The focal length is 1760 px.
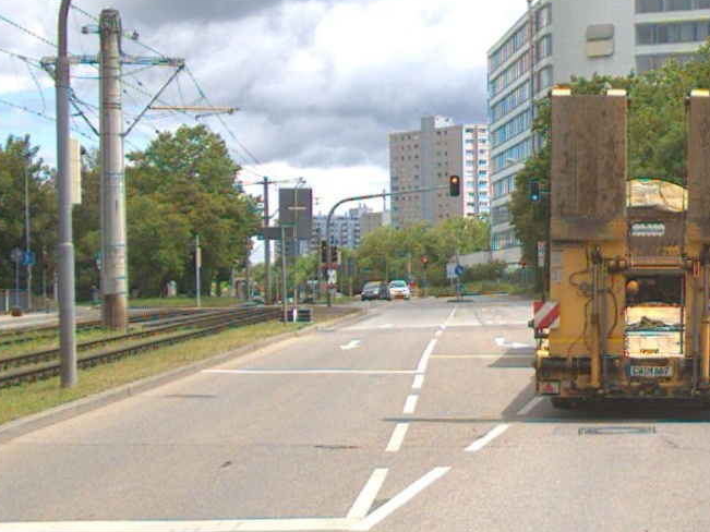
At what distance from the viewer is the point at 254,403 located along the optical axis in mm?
21482

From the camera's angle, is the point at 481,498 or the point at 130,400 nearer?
the point at 481,498

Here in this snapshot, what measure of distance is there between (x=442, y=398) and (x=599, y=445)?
6.71 metres

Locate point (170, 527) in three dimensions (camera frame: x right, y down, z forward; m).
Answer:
(-1.10, 1.50, 10.98)

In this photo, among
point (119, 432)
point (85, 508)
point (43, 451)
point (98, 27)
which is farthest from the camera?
point (98, 27)

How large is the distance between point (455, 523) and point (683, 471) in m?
3.40

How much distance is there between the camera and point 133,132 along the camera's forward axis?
5067 cm

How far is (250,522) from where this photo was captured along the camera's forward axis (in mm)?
11013

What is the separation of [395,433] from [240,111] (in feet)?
111

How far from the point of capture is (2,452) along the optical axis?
15.7 meters

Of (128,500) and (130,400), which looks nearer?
(128,500)

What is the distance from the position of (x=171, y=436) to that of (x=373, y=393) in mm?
6811

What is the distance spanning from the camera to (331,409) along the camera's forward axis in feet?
68.3

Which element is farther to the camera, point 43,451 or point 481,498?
point 43,451

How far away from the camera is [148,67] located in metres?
50.6

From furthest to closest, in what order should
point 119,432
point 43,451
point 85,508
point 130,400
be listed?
point 130,400 > point 119,432 > point 43,451 > point 85,508

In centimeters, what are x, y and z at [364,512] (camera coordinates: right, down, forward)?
(7, 150, 1137)

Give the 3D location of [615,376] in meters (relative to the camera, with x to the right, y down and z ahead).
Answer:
(2.80, 1.15, 18.94)

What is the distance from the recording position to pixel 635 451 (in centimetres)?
1546

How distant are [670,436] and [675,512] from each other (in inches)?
221

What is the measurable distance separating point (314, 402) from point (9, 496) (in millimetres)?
9092

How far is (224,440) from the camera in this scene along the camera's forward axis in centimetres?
1663

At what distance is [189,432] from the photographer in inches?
695
